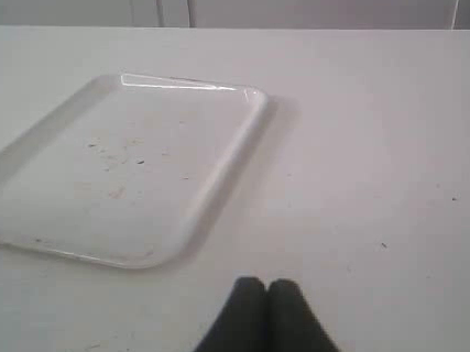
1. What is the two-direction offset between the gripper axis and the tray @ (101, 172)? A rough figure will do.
Left by 5 in; down by 3 in.
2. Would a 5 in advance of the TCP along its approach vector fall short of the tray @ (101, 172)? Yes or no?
Yes.
